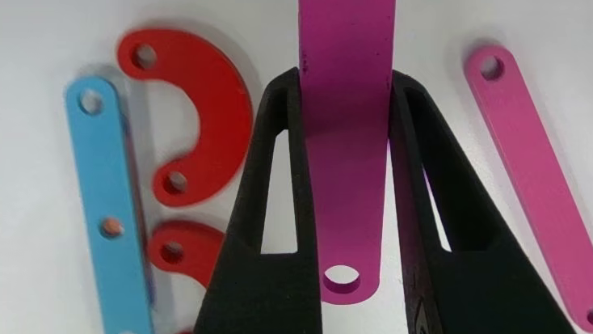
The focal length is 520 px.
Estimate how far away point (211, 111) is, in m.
0.199
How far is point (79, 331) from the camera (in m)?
0.227
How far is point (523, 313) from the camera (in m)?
0.070
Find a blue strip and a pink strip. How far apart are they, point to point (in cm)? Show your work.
Blue strip: pixel (95, 128), depth ~ 19.7 cm
Pink strip: pixel (490, 69), depth ~ 19.9 cm
Gap across the image ~ 15.2 cm
Depth gap = 19.9 - 19.7 = 0.2 cm
Straight-line distance = sqrt(gap across the image**2 + depth gap**2) = sqrt(15.2**2 + 0.2**2) = 15.2 cm
